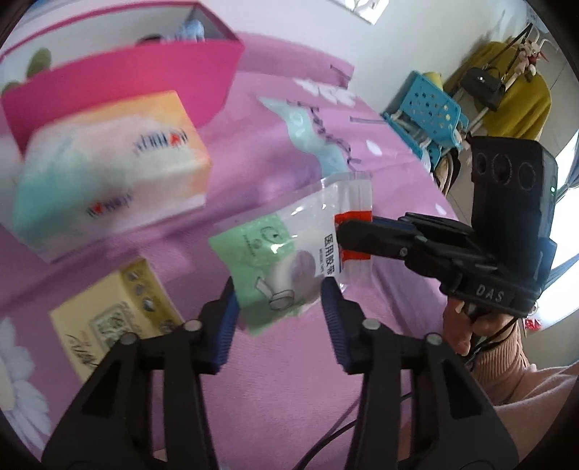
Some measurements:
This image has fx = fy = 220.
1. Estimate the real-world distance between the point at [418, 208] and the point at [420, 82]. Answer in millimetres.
~592 millimetres
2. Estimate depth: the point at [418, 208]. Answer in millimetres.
~279 millimetres
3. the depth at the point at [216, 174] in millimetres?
~175 millimetres
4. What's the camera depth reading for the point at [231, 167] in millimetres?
~184 millimetres
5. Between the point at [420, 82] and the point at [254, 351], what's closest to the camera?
The point at [254, 351]
